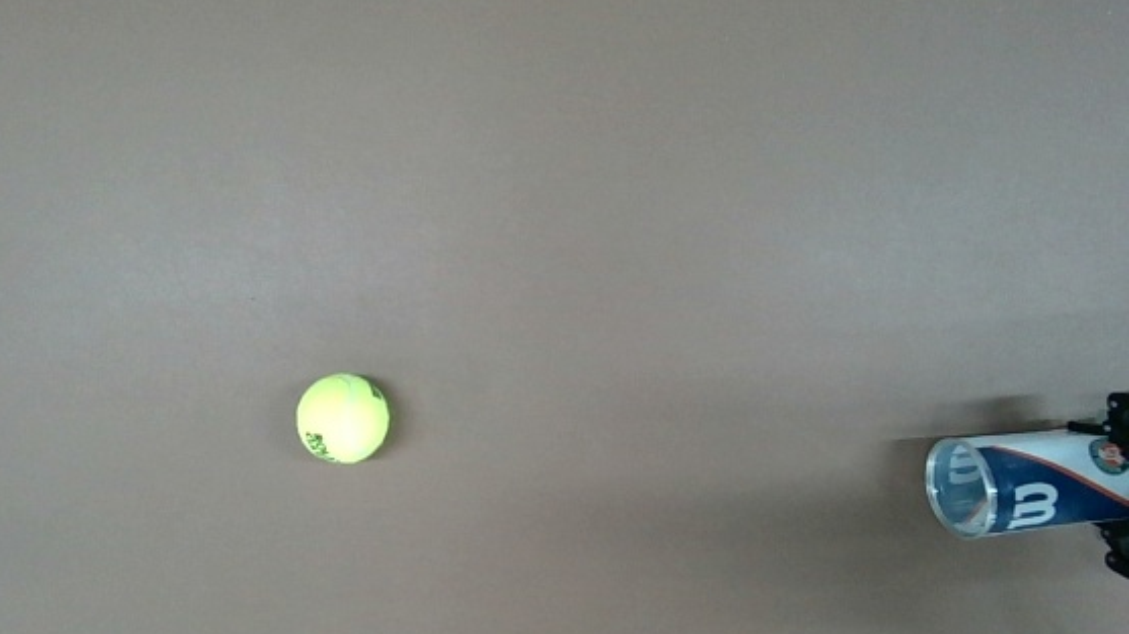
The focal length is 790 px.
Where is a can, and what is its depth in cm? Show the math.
Location: (1028, 483)
Endpoints: (1022, 432), (1032, 528)
Apparent size = sqrt((1032 - 1022)^2 + (528 - 432)^2) = 97 px
Physical size: about 7.1 cm
Distance = focal length * physical size / apparent size = 790 * 7.1 / 97 = 57.8 cm
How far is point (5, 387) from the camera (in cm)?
63.2
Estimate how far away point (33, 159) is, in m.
0.61
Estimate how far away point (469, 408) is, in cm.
62.9
